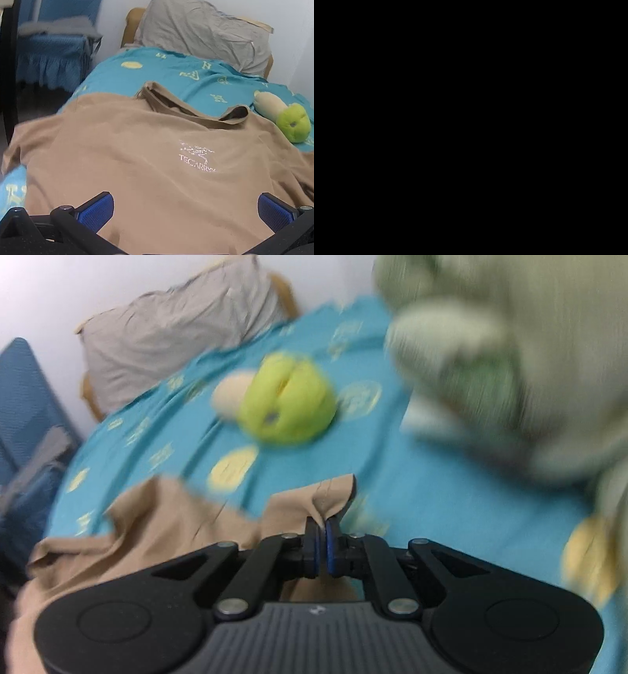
Please estimate how far the surface at (103,205) lies from the tan T-shirt at (153,159).
A) 392 millimetres B) 268 millimetres C) 183 millimetres D) 574 millimetres
=> C) 183 millimetres
Please estimate how far the grey pillow at (202,26) lies from the teal bed sheet at (184,71).
A) 381 millimetres B) 206 millimetres
=> A) 381 millimetres
Please estimate how far the surface at (280,83) lies from the surface at (282,69).
A) 165 millimetres B) 96 millimetres
=> B) 96 millimetres
Please estimate how far the surface at (210,219) lies from the surface at (252,43).
A) 560 millimetres B) 1037 millimetres
=> B) 1037 millimetres
Please estimate how far the surface at (12,40) lies from the surface at (301,235).
A) 548 millimetres B) 797 millimetres
=> B) 797 millimetres
How far back from the lens is the grey pillow at (202,26)?
A) 965 millimetres B) 584 millimetres
=> A) 965 millimetres
From the camera, how far is the surface at (252,43)?
A) 1553 millimetres B) 1011 millimetres
=> B) 1011 millimetres
